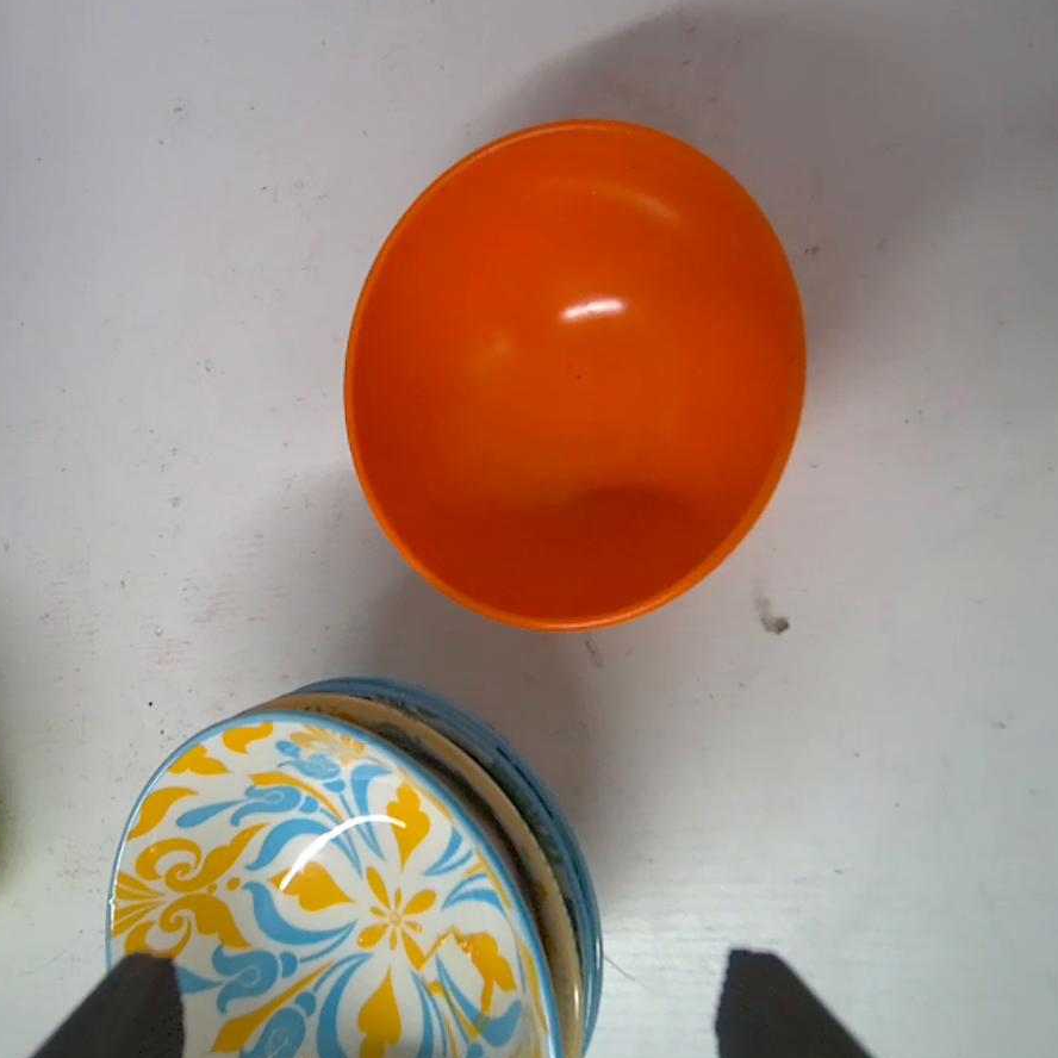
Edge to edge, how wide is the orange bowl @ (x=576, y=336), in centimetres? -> About 11.2 centimetres.
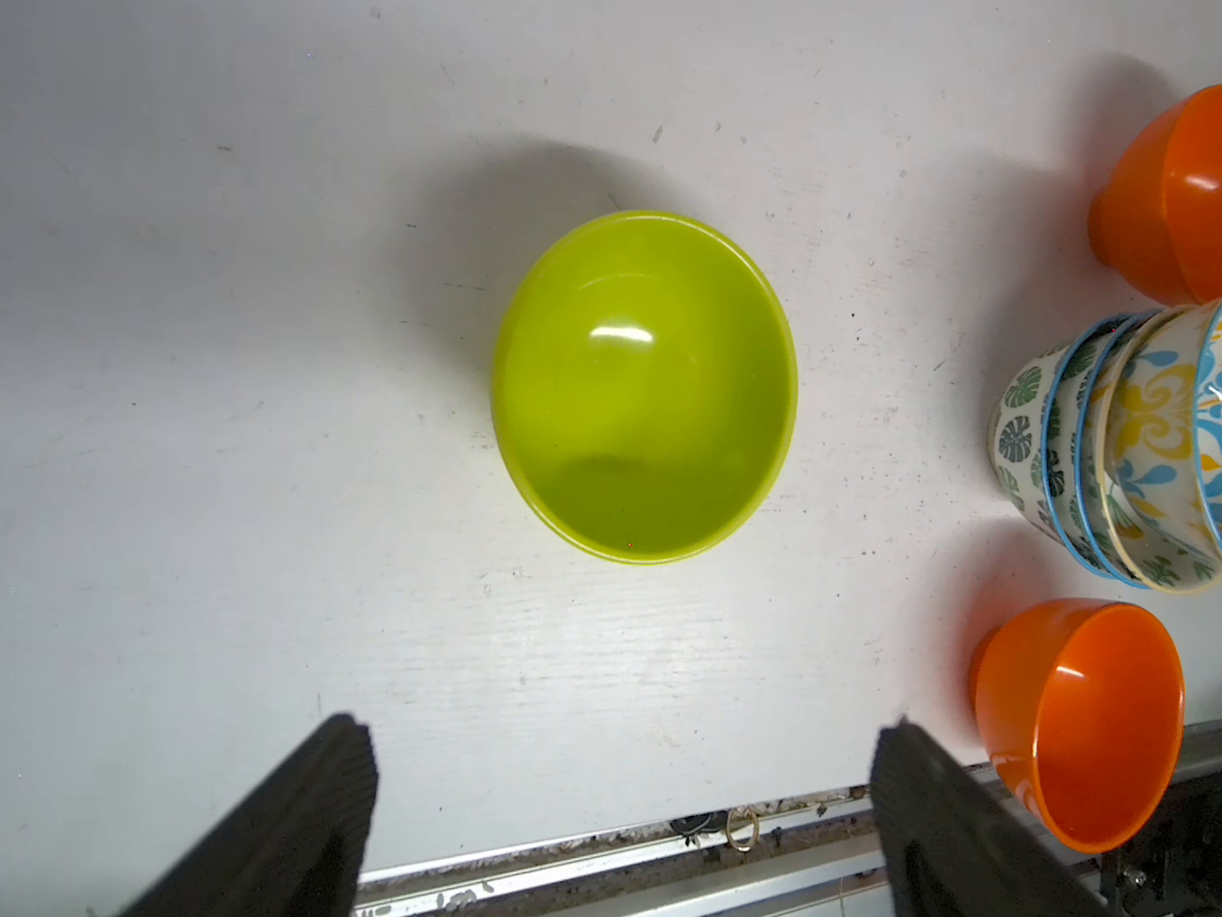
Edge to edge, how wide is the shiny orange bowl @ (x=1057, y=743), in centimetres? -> About 10.5 centimetres.
